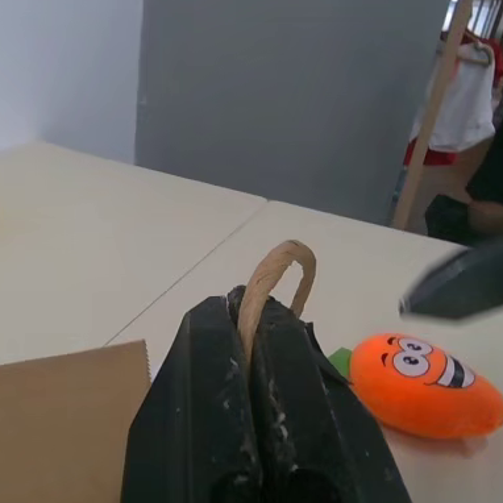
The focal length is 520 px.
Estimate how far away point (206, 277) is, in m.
0.471
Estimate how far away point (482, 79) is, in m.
1.377
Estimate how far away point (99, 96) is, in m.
0.877
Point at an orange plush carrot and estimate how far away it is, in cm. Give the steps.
Position in the image: (431, 387)
Endpoints: (399, 431), (450, 355)
Size in pixels = sqrt((450 - 399)^2 + (431 - 355)^2) = 92 px
True size ≈ 5.6 cm
Depth = focal length * true size / size in pixels = 520 * 5.6 / 92 = 31.7 cm
